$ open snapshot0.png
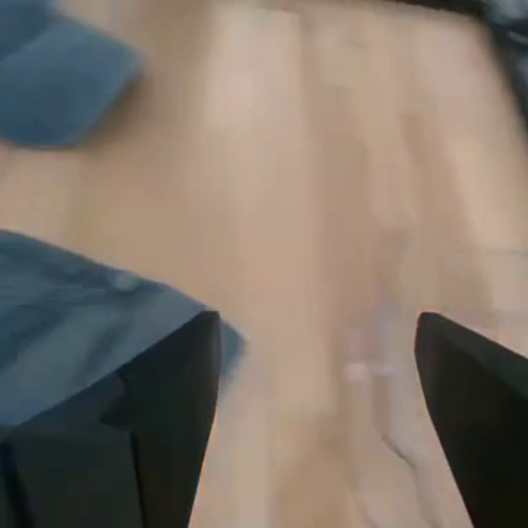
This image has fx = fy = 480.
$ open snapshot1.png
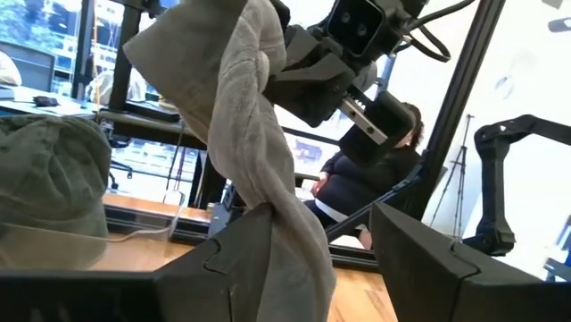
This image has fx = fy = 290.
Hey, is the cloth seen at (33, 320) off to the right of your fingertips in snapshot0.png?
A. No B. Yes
A
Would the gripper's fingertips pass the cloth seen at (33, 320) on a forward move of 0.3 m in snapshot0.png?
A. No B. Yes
B
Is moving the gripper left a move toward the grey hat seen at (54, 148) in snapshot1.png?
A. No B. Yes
B
